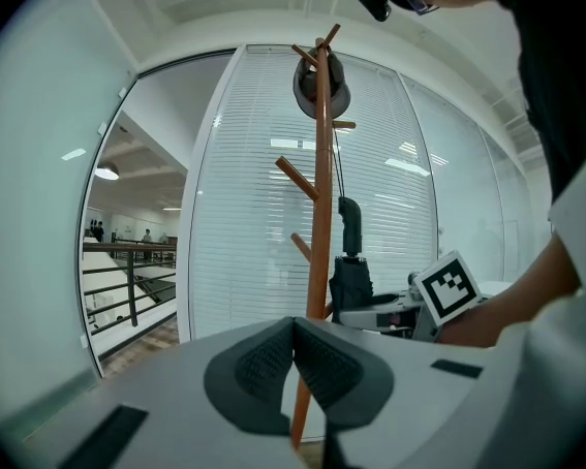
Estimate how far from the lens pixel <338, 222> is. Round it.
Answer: approx. 56 cm
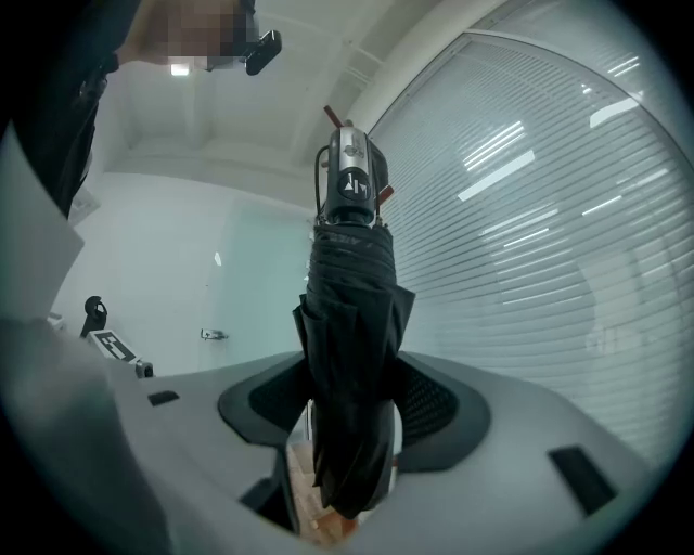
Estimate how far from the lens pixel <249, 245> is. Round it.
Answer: approx. 135 cm
